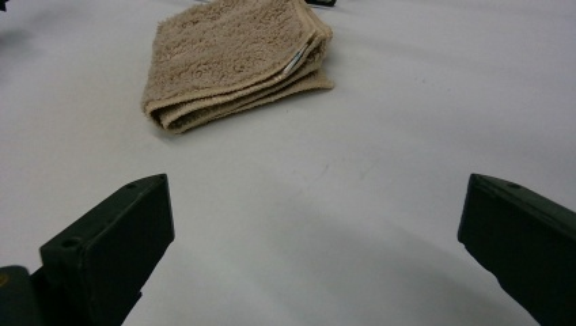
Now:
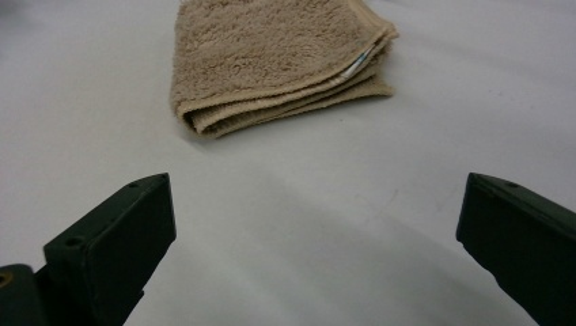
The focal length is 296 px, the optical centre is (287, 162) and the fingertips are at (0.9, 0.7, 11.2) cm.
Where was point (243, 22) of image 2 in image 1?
[209, 36]
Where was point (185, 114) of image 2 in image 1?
[152, 112]
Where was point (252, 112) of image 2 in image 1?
[209, 108]
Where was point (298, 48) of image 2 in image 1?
[251, 53]
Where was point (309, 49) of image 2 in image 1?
[260, 54]
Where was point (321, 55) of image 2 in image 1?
[270, 57]
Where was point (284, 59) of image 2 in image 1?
[238, 63]
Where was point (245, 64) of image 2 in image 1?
[205, 69]
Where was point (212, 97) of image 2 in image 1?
[174, 97]
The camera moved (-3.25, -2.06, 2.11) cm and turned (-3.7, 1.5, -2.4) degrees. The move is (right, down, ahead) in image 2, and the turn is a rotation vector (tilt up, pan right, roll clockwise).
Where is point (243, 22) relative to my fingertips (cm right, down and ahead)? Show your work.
In image 1: (209, 36)
Lens distortion: small
With the camera's turn undone = (209, 36) rotated by (3.7, -1.5, 2.4) degrees = (204, 8)
Parallax in x = 204 - 243 = -39 px
Pixels from centre = 204 - 287 = -83 px
Depth = (focal length · move right - pixels from centre · move ahead) / parallax = (296 · (-3.25) - (-83) · 2.11) / (-39) = (-962 - (-175.13)) / (-39) = -786.87 / (-39) = 20.2 cm
Right of the camera = (x - centre x) · depth / focal length = (243 - 287) · 20.2 / 296 = -3.0 cm
Down from the camera = (y - centre y) · depth / focal length = (22 - 162) · 20.2 / 296 = -9.6 cm
From the fingertips = (right, down, depth) - fingertips = (-3.0, -9.6, 20.2) - (0.9, 0.7, 11.2) = (-3.9, -10.3, 9.0) cm
Is that point where the fingertips would close? no
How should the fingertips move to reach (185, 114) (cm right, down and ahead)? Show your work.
In image 1: (152, 112)
Lens distortion: small
With the camera's turn undone = (152, 112) rotated by (3.7, -1.5, 2.4) degrees = (143, 85)
Parallax in x = 143 - 185 = -42 px
Pixels from centre = 143 - 287 = -144 px
Depth = (focal length · move right - pixels from centre · move ahead) / parallax = (296 · (-3.25) - (-144) · 2.11) / (-42) = (-962 - (-303.84)) / (-42) = -658.16 / (-42) = 15.7 cm
Right of the camera = (x - centre x) · depth / focal length = (185 - 287) · 15.7 / 296 = -5.4 cm
Down from the camera = (y - centre y) · depth / focal length = (114 - 162) · 15.7 / 296 = -2.5 cm
From the fingertips = (right, down, depth) - fingertips = (-5.4, -2.5, 15.7) - (0.9, 0.7, 11.2) = (-6.3, -3.2, 4.5) cm
Is that point where the fingertips would close? no
